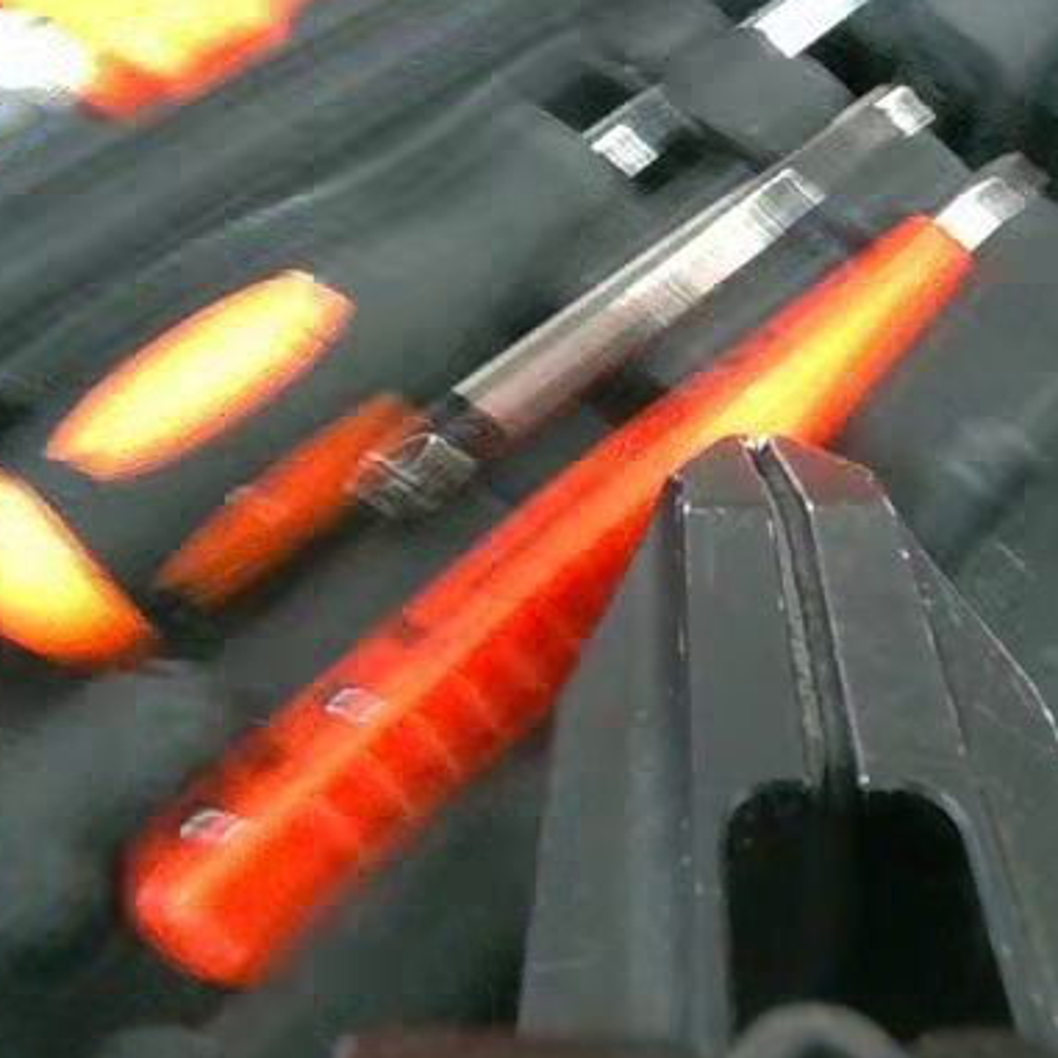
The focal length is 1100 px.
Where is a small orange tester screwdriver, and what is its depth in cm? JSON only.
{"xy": [531, 615], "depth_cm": 10.1}
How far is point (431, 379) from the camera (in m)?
0.121
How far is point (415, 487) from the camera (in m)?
0.115
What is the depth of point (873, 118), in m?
0.142
